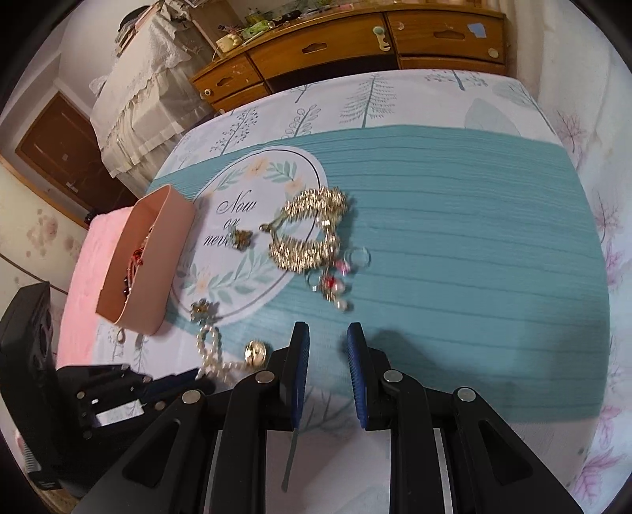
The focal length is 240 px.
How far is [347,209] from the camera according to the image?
0.578 feet

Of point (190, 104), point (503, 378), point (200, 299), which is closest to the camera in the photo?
point (503, 378)

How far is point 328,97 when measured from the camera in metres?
0.262

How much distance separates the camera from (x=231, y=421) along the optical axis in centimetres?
5.6

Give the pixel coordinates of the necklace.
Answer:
[211,356]

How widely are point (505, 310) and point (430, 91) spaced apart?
253 mm

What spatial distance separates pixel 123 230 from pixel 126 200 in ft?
10.234

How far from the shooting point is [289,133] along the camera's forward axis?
0.824 feet

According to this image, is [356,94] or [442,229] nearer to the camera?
[442,229]

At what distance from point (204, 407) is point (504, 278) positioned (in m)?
0.164

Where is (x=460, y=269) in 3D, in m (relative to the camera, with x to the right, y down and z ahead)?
(0.082, -0.002, 0.132)

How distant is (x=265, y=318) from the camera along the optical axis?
0.168 metres

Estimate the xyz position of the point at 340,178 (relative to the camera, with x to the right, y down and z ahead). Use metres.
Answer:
(0.012, -0.079, 0.193)

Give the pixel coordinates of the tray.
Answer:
[158, 253]

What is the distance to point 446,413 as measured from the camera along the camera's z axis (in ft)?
0.206

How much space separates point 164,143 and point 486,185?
4.933ft

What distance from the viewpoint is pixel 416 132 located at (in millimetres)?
186

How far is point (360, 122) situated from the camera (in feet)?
0.709

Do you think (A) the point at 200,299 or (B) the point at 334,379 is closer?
(B) the point at 334,379
